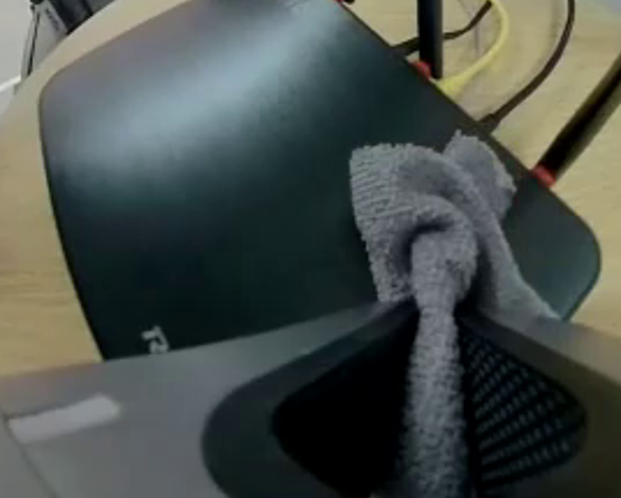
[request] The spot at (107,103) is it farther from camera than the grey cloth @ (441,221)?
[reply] yes
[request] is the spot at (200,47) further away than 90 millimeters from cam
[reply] yes
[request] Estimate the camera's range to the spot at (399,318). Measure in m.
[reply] 0.103 meters
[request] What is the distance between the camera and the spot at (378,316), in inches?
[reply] 4.1 inches
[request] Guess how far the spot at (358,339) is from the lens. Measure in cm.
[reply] 9.1 centimeters
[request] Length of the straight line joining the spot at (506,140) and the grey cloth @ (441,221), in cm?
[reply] 10.7 centimeters
